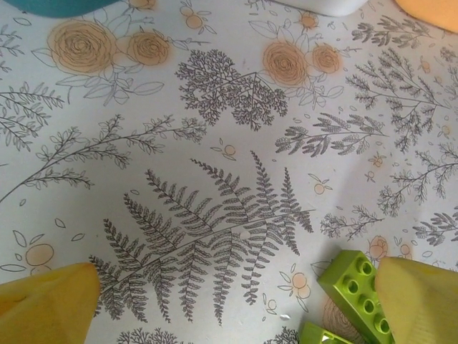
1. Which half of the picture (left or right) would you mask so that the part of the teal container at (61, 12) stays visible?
right
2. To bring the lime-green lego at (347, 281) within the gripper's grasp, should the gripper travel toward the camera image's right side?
yes
